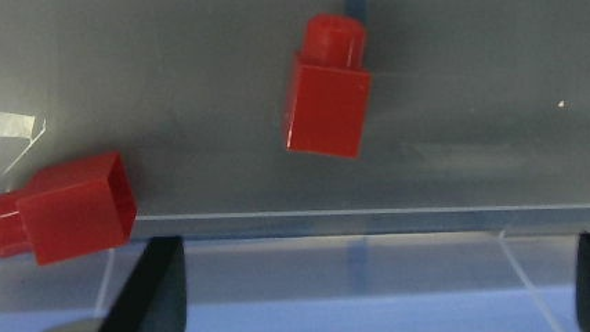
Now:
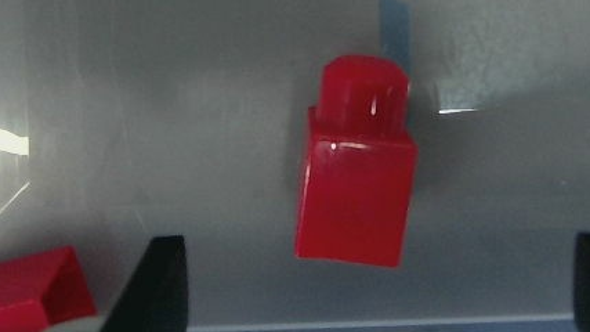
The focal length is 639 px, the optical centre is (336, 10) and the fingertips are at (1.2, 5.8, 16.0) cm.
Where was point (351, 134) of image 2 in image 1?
[326, 65]
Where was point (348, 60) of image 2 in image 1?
[325, 16]
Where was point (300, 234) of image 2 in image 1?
[291, 132]
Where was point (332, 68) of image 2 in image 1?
[313, 22]
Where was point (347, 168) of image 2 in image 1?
[323, 88]
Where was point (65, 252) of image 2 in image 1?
[114, 155]
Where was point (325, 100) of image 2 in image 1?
[307, 43]
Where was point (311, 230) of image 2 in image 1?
[298, 128]
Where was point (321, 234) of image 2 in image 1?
[305, 132]
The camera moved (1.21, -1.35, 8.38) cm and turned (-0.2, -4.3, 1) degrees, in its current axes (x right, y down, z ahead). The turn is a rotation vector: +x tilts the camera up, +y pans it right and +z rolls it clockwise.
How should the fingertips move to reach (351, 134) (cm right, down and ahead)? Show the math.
In image 1: (326, 65)
Lens distortion: small
With the camera's turn undone = (326, 65) rotated by (0.2, 4.3, -1) degrees = (375, 63)
Disparity in y = 63 − 134 = -71 px
Pixels from centre = 63 − 10 = 53 px
Depth = (focal length × move down − pixels from centre × move ahead) / disparity = (639 × (-1.35) − 53 × 8.38) / (-71) = (-862.65 − 444.14) / (-71) = -1306.79 / (-71) = 18.4 cm
Right of the camera = (x − centre x) × depth / focal length = (351 − 336) × 18.4 / 639 = 0.4 cm
Down from the camera = (y − centre y) × depth / focal length = (134 − 10) × 18.4 / 639 = 3.6 cm
From the fingertips = (right, down, depth) − fingertips = (0.4, 3.6, 18.4) − (1.2, 5.8, 16.0) = (-0.8, -2.2, 2.4) cm
Would closing now pinch that exact spot? no
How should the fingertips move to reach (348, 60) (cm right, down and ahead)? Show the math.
In image 1: (325, 16)
Lens distortion: small
With the camera's turn undone = (325, 16) rotated by (0.2, 4.3, -1) degrees = (373, 14)
Disparity in y = 14 − 60 = -46 px
Pixels from centre = 14 − 10 = 4 px
Depth = (focal length × move down − pixels from centre × move ahead) / disparity = (639 × (-1.35) − 4 × 8.38) / (-46) = (-862.65 − 33.52) / (-46) = -896.17 / (-46) = 19.5 cm
Right of the camera = (x − centre x) × depth / focal length = (348 − 336) × 19.5 / 639 = 0.4 cm
Down from the camera = (y − centre y) × depth / focal length = (60 − 10) × 19.5 / 639 = 1.5 cm
From the fingertips = (right, down, depth) − fingertips = (0.4, 1.5, 19.5) − (1.2, 5.8, 16.0) = (-0.8, -4.3, 3.5) cm
Would closing now pinch that exact spot? no
